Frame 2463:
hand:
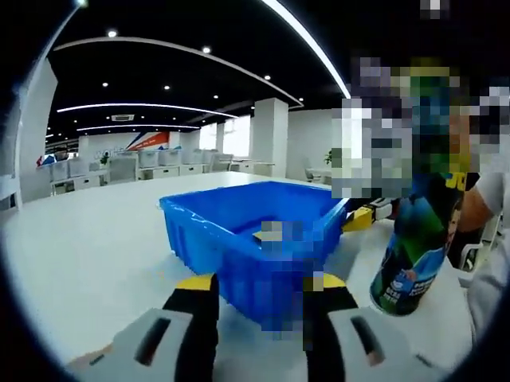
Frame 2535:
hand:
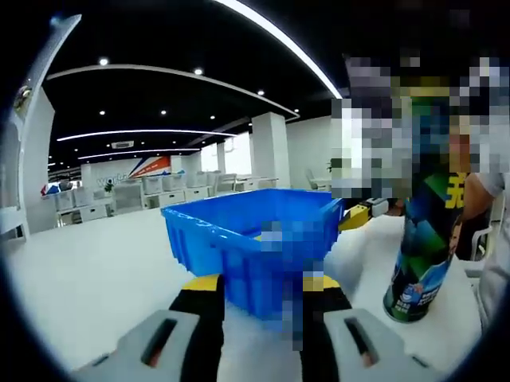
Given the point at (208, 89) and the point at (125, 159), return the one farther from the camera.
point at (125, 159)
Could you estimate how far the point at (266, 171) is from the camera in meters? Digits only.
4.53
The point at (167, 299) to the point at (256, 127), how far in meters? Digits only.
4.94
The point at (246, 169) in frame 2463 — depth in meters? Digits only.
3.13
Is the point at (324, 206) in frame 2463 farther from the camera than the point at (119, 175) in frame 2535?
No
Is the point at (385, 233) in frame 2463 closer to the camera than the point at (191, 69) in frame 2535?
Yes
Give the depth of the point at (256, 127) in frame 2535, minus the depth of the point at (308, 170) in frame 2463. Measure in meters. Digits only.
2.30
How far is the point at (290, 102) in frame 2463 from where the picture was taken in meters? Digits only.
4.51
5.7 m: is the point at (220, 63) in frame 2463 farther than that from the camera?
No
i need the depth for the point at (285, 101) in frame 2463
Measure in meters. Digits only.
4.52
